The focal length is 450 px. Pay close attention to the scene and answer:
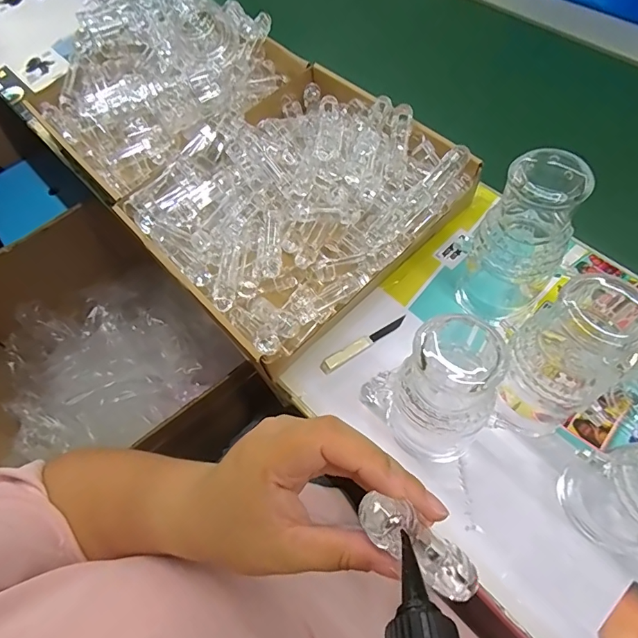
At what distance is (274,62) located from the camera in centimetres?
63.0

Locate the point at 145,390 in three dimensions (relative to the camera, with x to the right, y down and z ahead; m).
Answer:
(-0.267, 0.109, 0.687)

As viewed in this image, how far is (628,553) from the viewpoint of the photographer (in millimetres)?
346

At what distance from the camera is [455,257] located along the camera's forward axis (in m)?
0.490

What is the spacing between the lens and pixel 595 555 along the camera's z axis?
35.4cm

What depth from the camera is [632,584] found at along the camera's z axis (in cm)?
34.3

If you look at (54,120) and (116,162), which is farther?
(54,120)

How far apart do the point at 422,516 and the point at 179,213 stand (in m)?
0.398

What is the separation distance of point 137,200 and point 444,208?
1.090 ft

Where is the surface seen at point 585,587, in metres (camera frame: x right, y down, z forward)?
(0.207, 0.208, 0.347)

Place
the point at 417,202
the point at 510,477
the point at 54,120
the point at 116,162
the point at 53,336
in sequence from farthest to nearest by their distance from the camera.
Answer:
the point at 53,336 > the point at 54,120 > the point at 116,162 > the point at 417,202 > the point at 510,477

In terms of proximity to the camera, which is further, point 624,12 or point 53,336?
point 53,336

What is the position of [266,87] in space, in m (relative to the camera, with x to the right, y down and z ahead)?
(-0.071, -0.315, 0.609)

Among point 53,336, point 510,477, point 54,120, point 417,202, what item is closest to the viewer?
point 510,477

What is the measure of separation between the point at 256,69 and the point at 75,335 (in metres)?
0.615

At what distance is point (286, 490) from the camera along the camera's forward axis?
0.659ft

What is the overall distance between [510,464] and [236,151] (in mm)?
442

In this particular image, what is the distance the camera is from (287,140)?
1.764ft

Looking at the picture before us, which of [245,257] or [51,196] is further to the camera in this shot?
[51,196]

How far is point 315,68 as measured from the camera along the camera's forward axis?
1.896 ft

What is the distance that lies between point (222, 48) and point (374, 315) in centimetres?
43.1

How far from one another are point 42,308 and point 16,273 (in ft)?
0.352

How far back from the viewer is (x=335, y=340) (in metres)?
0.461
